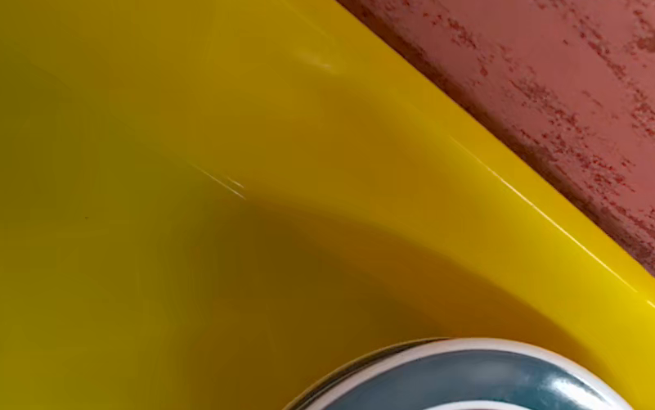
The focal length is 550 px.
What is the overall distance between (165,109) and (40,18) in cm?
3.7

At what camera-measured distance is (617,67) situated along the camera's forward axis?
0.21 meters

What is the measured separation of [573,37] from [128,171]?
0.554 feet

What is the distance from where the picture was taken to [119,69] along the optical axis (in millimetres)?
208

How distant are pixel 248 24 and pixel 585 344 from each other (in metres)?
0.15

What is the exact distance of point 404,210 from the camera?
0.19 m

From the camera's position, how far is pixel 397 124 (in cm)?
16.4

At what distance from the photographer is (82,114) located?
22.6 cm

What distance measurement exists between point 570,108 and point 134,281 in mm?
183

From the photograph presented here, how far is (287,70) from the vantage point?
17.0 cm

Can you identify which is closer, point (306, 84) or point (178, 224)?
point (306, 84)

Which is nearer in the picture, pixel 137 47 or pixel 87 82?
pixel 137 47

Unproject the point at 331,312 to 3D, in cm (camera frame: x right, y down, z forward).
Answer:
(0.3, 4.0, 22.6)

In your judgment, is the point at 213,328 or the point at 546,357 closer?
the point at 546,357

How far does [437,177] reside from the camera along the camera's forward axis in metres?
0.17

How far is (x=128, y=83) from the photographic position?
0.691 feet

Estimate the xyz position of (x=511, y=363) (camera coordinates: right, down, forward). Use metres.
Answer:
(0.057, 0.046, 0.162)

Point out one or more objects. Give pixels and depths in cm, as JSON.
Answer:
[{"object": "yellow plastic bin", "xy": [56, 210], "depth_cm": 21.1}]
